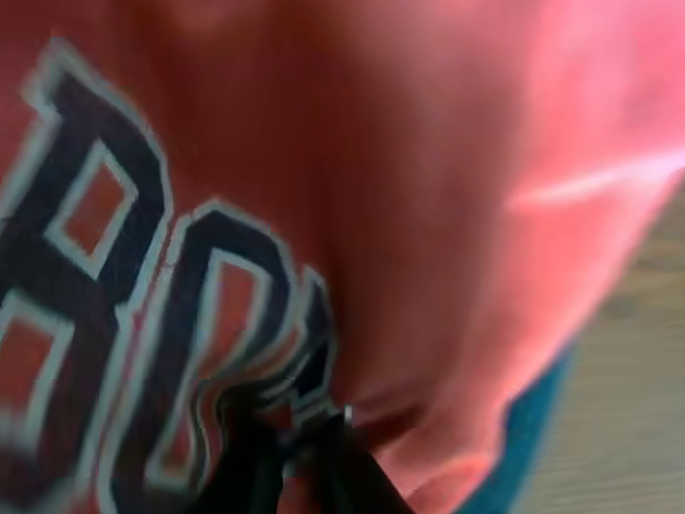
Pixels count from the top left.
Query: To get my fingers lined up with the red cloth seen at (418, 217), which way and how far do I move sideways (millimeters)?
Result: 43 mm to the right.
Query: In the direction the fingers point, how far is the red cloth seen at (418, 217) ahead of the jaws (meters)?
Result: ~0.095 m.
